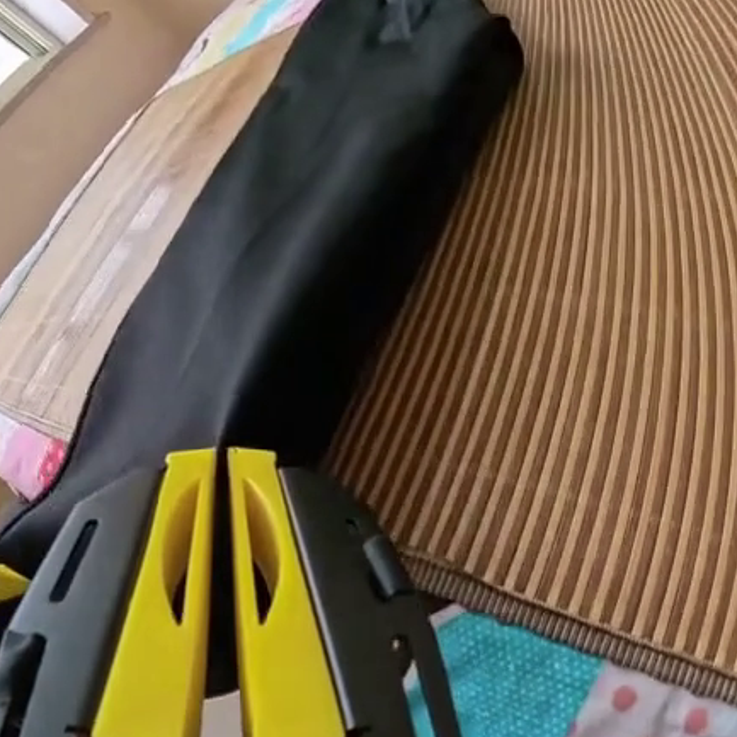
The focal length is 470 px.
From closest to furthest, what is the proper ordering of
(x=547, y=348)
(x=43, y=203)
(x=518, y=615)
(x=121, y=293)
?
1. (x=518, y=615)
2. (x=547, y=348)
3. (x=121, y=293)
4. (x=43, y=203)

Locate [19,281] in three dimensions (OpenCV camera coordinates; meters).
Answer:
(-0.682, -0.210, 0.788)

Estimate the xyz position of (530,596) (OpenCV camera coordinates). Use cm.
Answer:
(6.3, 7.8, 16.0)

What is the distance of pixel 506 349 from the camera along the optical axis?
229mm

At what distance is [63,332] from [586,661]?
61.7cm

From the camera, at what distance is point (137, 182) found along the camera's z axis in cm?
70.1

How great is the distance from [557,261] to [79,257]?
68.9 centimetres

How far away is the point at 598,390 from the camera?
20.1 centimetres

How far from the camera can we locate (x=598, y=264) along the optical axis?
23.9 cm

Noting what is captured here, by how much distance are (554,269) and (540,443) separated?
97 millimetres

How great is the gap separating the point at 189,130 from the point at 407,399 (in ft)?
2.294

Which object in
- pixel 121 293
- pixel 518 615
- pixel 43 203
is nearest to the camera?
pixel 518 615

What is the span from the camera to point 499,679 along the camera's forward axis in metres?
0.153

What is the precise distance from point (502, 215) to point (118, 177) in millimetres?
784

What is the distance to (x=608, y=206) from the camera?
258mm

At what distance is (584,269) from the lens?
24.0 centimetres

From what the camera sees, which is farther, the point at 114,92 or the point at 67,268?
the point at 114,92

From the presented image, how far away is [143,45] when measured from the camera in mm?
1440

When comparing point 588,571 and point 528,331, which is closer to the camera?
point 588,571

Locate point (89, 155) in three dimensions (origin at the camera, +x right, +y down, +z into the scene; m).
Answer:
(-0.846, -0.748, 1.324)

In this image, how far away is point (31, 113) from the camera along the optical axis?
1154mm

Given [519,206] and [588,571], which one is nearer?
[588,571]

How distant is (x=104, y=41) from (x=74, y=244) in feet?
3.909
